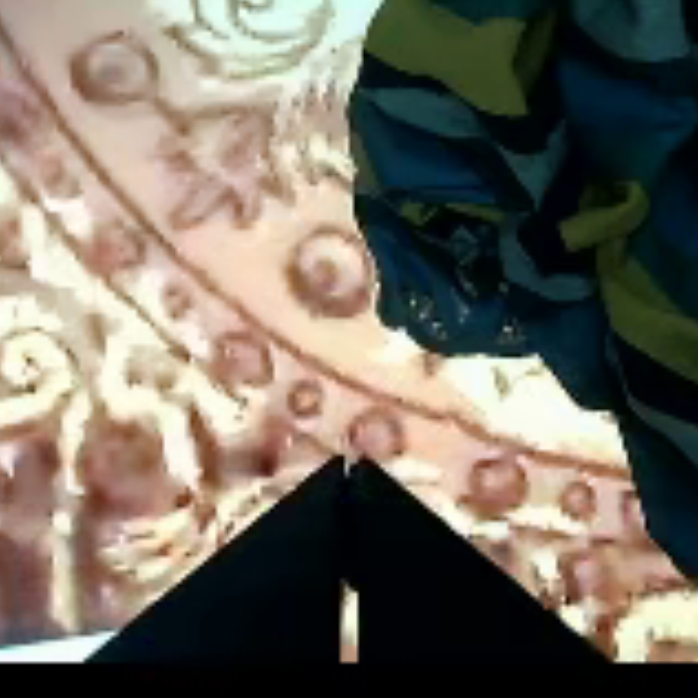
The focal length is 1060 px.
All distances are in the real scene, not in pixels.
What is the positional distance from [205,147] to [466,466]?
0.149m

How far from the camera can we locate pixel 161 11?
38.9 cm

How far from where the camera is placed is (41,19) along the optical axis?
0.384 m

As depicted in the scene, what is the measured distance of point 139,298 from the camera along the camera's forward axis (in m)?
0.377

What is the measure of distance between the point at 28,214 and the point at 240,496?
4.96 inches

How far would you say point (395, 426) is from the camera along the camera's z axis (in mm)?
381

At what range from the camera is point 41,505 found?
366 mm

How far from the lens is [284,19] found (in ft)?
1.290

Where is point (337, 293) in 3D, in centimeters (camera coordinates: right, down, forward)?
(-0.4, -2.0, 38.4)

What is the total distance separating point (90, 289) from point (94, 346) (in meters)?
0.021

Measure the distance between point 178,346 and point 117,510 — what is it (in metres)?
0.061

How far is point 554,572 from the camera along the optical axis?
0.379 meters

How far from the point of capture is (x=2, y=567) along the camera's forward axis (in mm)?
362

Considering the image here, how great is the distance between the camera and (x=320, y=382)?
380 millimetres

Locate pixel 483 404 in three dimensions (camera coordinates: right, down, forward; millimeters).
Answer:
(49, 20, 384)

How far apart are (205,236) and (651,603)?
0.206 m

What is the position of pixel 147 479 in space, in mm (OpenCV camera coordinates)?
(-70, 45, 371)

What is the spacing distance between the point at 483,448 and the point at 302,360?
72mm
